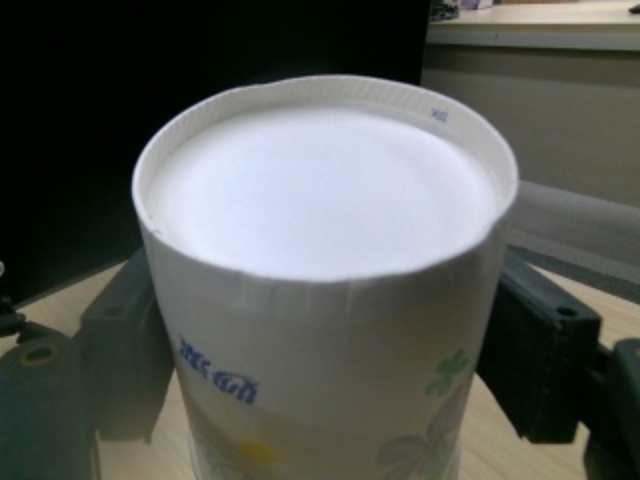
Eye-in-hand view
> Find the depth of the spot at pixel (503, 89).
About 155 centimetres
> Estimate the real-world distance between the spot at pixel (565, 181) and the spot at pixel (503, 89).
About 37 centimetres
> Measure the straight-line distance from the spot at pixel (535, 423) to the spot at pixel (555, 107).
About 162 centimetres
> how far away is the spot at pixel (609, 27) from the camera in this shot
About 127 centimetres
